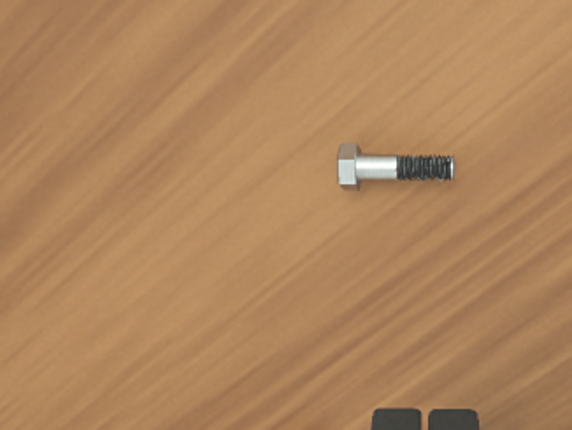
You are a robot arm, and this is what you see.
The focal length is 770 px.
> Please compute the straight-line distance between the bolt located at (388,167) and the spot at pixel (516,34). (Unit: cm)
about 3.9 cm
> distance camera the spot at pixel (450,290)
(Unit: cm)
about 17.8 cm
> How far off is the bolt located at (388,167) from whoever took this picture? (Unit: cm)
about 16.5 cm
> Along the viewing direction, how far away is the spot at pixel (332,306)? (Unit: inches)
about 7.4 in
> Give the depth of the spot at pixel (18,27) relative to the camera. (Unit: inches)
about 7.4 in
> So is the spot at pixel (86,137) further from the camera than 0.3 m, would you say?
no
